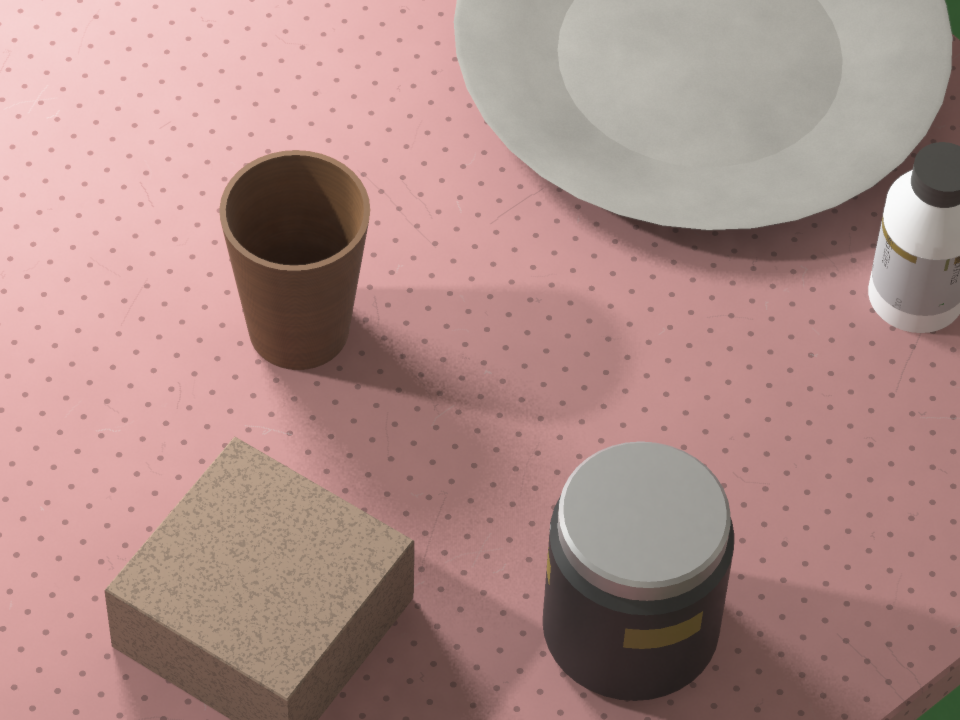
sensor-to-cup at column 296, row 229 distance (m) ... 1.64
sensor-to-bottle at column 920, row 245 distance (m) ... 1.62
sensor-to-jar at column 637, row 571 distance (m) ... 1.47
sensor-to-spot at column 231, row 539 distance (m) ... 1.54
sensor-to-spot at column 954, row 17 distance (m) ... 3.01
